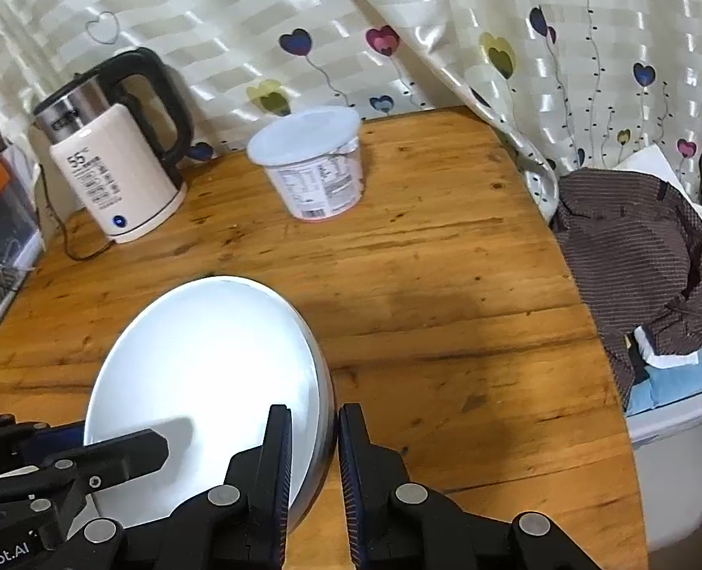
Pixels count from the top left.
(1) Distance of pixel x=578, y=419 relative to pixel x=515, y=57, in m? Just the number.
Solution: 0.493
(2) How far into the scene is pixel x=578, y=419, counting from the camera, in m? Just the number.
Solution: 0.223
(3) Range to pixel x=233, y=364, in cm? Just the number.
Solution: 16.8
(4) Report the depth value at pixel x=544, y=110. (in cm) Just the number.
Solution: 52.7
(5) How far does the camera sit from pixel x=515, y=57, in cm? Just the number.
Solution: 47.7
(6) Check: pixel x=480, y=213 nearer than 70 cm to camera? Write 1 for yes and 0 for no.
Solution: 1
